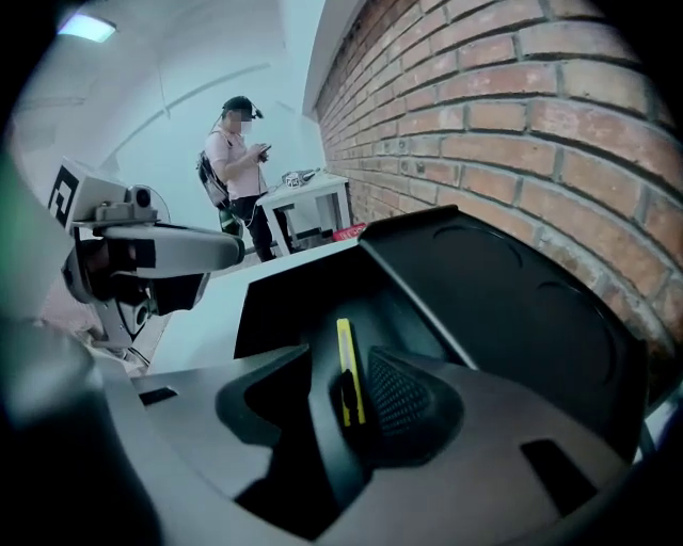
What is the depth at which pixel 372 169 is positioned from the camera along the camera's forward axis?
0.598m

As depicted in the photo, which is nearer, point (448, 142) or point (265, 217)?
point (448, 142)

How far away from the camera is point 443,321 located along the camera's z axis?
7.4 centimetres

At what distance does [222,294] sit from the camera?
9.61 inches

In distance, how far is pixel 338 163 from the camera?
1045 millimetres

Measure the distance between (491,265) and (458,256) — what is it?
0.088ft

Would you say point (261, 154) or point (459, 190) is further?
point (261, 154)

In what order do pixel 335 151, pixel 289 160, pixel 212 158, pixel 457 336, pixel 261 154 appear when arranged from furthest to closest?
pixel 289 160
pixel 335 151
pixel 261 154
pixel 212 158
pixel 457 336

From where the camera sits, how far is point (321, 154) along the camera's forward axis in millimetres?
1426

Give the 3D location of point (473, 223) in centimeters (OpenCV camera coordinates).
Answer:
(13.8, -5.0, 14.2)

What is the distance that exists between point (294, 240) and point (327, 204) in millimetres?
566

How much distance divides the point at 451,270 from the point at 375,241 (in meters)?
0.068

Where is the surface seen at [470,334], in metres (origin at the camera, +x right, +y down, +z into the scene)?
(0.063, 0.032, 0.065)

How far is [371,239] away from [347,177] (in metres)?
0.993

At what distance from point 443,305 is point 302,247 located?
73.47 inches

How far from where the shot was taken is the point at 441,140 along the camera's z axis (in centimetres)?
25.6

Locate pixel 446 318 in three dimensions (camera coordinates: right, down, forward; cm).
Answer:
(5.4, 2.6, 7.5)

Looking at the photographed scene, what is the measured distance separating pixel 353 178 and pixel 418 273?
0.916m

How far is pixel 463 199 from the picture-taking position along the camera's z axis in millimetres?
267

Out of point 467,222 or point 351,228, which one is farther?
point 351,228

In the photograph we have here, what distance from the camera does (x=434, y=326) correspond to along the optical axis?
0.075 m

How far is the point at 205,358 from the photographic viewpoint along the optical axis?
152 millimetres

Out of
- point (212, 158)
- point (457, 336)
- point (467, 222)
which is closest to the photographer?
point (457, 336)
